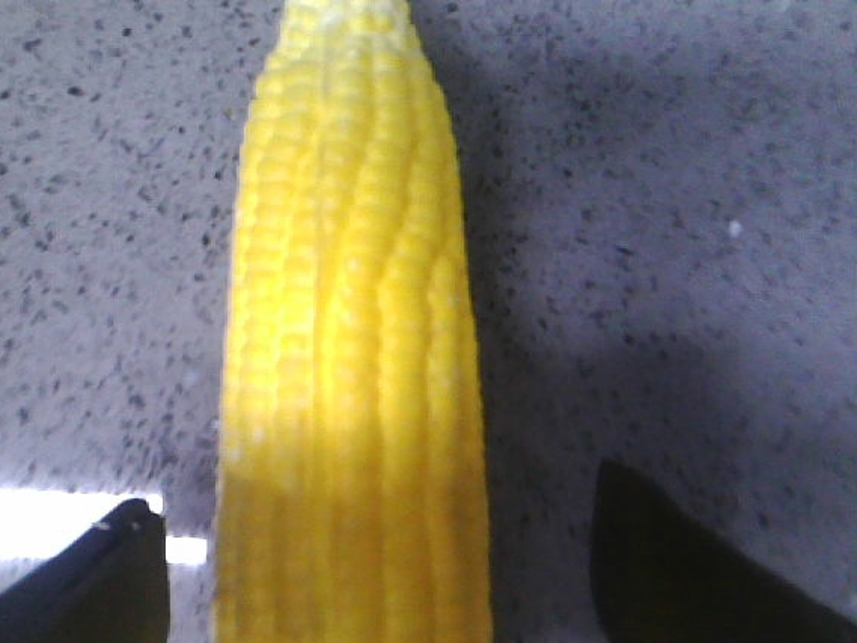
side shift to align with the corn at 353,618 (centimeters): 0.6 left
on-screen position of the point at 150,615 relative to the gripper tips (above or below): below
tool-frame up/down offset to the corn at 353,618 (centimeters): 0.7 down
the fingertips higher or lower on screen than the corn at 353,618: higher
